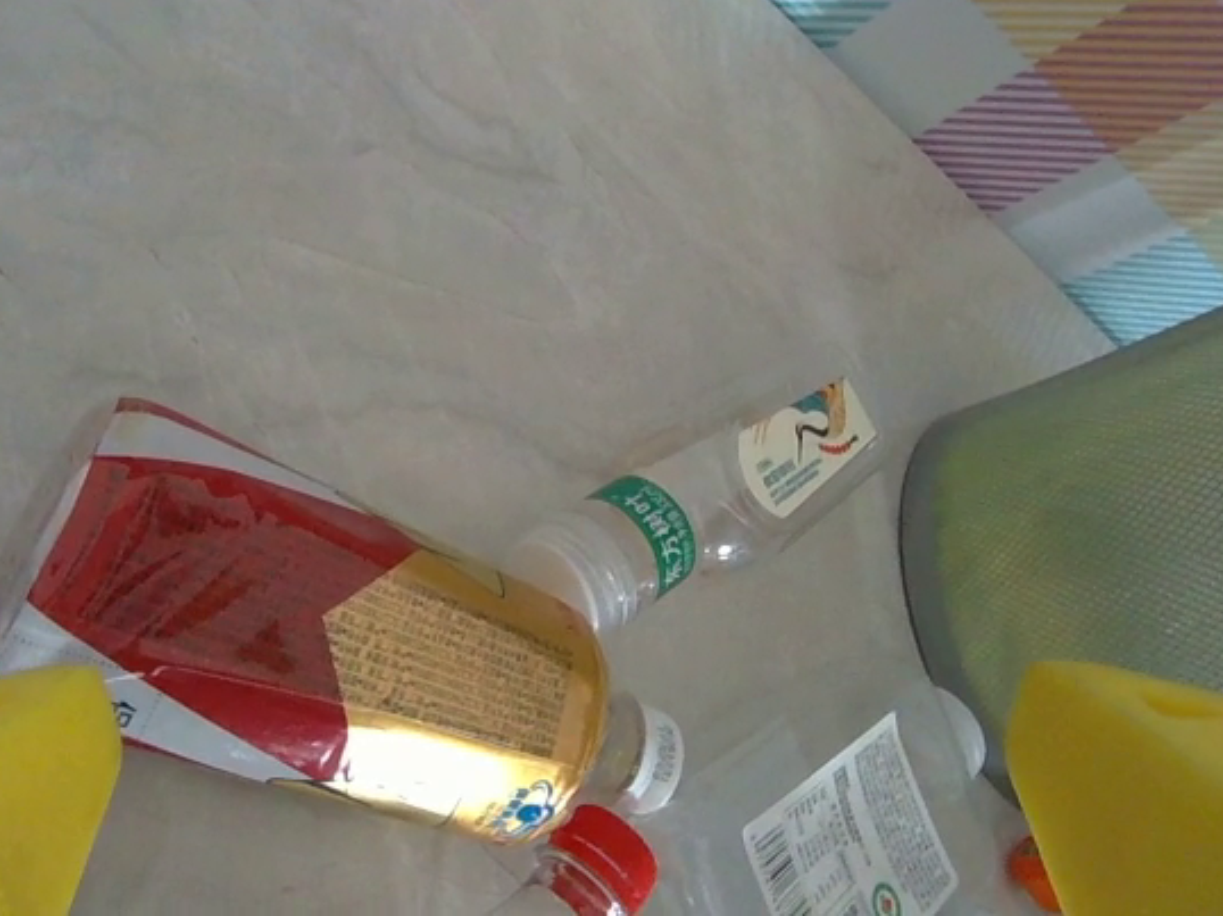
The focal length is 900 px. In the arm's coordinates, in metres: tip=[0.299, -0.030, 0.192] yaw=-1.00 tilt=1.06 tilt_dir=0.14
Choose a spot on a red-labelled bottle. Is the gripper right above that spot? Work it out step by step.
Red-labelled bottle: pixel (296, 646)
Going straight down, the gripper lands at: (210, 762)
Offset right in the image ≈ 0.012 m
Offset up in the image ≈ 0.023 m
Image right, in the arm's axes = (cos(yaw), sin(yaw)) = (cos(-1.00), sin(-1.00)) = (0.540, -0.841)
Image up, in the arm's axes = (-sin(yaw), cos(yaw)) = (0.841, 0.540)
Move = offset right * image right + offset up * image up = 0.012 * (0.540, -0.841) + 0.023 * (0.841, 0.540) = (0.026, 0.002) m
Target = tip + move = (0.299, -0.030) + (0.026, 0.002) = (0.325, -0.028) m
Length of the move = sqrt(0.026^2 + 0.002^2) = 0.026 m
Lined up (within 0.02 m)? 0.026 >= 0.02, so no
